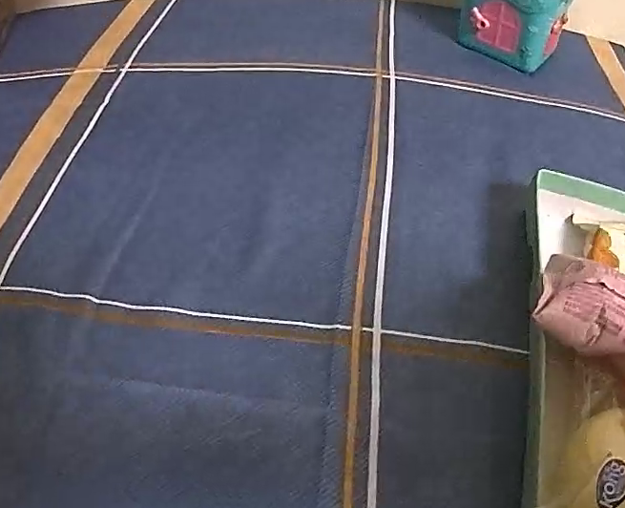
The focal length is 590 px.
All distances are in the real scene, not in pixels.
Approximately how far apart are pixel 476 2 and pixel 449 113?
0.121 metres

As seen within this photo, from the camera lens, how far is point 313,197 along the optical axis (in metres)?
0.332

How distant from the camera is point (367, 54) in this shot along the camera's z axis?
44.4 centimetres

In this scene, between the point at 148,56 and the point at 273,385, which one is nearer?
the point at 273,385

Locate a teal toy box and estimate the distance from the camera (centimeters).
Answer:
(512, 10), 41.5 centimeters

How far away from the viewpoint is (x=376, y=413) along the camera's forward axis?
0.243 metres

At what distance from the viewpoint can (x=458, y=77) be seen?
0.427m

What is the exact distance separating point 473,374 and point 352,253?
0.088 m

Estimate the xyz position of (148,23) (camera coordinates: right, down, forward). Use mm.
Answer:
(-139, -216, 493)

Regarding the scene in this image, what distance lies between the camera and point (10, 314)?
0.275 metres

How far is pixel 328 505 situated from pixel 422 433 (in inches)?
2.03

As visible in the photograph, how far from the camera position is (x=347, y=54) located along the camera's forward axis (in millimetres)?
443

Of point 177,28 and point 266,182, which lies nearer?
point 266,182

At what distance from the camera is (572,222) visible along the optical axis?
1.050 feet

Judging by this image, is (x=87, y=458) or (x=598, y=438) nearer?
(x=598, y=438)

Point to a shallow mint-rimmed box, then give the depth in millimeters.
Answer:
[541,353], 232 millimeters

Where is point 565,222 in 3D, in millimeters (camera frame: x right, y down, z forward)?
(147, -25, 322)

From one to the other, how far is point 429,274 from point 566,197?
100mm

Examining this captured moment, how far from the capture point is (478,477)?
225 millimetres
